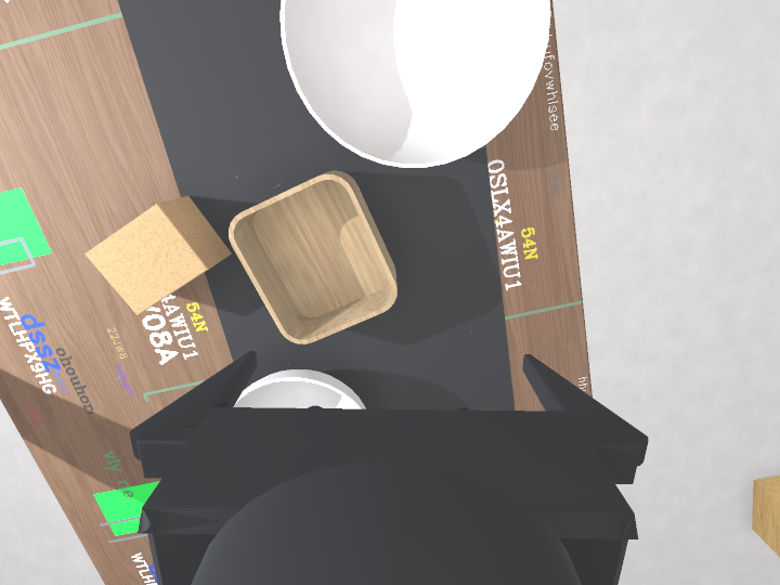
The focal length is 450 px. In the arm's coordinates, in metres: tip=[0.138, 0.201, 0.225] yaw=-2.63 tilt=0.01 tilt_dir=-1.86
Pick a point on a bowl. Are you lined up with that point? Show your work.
Bowl: at (414, 72)
Where the gripper would land: (388, 228)
Error right in the picture ≈ 0.021 m
Error up in the picture ≈ 0.131 m
Picture right, in the arm's axes = (cos(yaw), sin(yaw)) = (cos(-2.63), sin(-2.63)) = (-0.872, -0.490)
Picture up, in the arm's axes = (-sin(yaw), cos(yaw)) = (0.490, -0.872)
Move = error right × picture right + error up × picture up = 0.021 × (-0.872, -0.490) + 0.131 × (0.490, -0.872) = (0.046, -0.125) m
Target = tip + move = (0.138, 0.201) + (0.046, -0.125) = (0.184, 0.076) m
Distance to move = √(0.046² + (-0.125)²) = 0.133 m
Lined up (within 0.02 m)? 0.133 ≥ 0.02, so no
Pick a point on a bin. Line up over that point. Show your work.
Bin: at (315, 258)
Where the gripper would land: (388, 228)
Error right in the picture ≈ -0.068 m
Error up in the picture ≈ -0.029 m
Picture right, in the arm's axes = (cos(yaw), sin(yaw)) = (cos(-2.63), sin(-2.63)) = (-0.872, -0.490)
Picture up, in the arm's axes = (-sin(yaw), cos(yaw)) = (0.490, -0.872)
Move = error right × picture right + error up × picture up = -0.068 × (-0.872, -0.490) + (-0.029) × (0.490, -0.872) = (0.045, 0.059) m
Target = tip + move = (0.138, 0.201) + (0.045, 0.059) = (0.183, 0.260) m
Distance to move = √(0.045² + 0.059²) = 0.074 m
Lined up already (within 0.02 m)? 0.074 ≥ 0.02, so no
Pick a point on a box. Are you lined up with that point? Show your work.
Box: at (158, 252)
Where the gripper would land: (388, 228)
Error right in the picture ≈ -0.186 m
Error up in the picture ≈ -0.011 m
Picture right, in the arm's axes = (cos(yaw), sin(yaw)) = (cos(-2.63), sin(-2.63)) = (-0.872, -0.490)
Picture up, in the arm's axes = (-sin(yaw), cos(yaw)) = (0.490, -0.872)
Move = error right × picture right + error up × picture up = -0.186 × (-0.872, -0.490) + (-0.011) × (0.490, -0.872) = (0.157, 0.101) m
Target = tip + move = (0.138, 0.201) + (0.157, 0.101) = (0.295, 0.302) m
Distance to move = √(0.157² + 0.101²) = 0.187 m
Lined up (within 0.02 m)? 0.187 ≥ 0.02, so no
